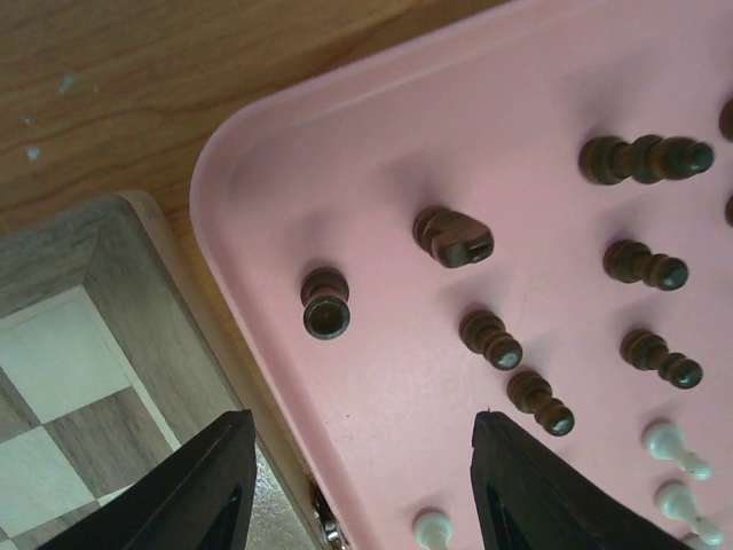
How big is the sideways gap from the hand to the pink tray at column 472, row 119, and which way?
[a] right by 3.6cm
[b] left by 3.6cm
[a]
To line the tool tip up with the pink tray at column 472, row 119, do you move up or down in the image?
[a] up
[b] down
[a]
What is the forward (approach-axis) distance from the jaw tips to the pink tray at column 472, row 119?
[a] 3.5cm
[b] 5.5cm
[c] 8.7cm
[c]
